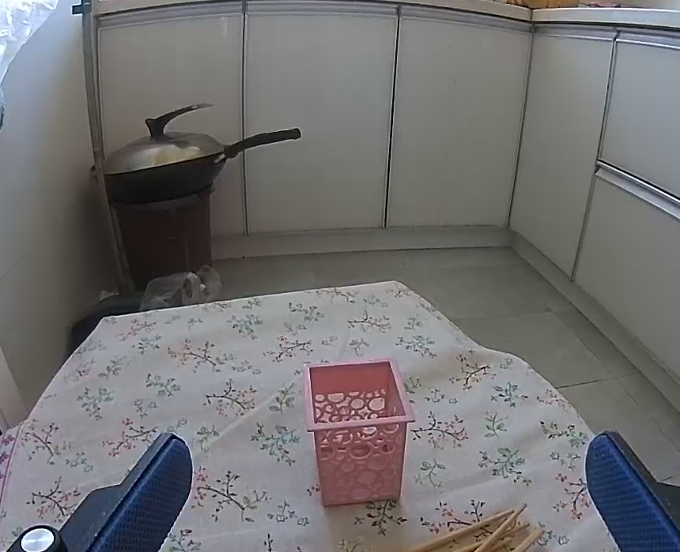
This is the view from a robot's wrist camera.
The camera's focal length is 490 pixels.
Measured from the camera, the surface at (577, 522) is 34.2 cm away.
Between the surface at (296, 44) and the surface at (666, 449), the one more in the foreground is the surface at (666, 449).
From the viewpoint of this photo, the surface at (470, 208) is 145.6 cm away.
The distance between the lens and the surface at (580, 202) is 109.5 cm.
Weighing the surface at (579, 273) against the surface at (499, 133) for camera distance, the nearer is the surface at (579, 273).
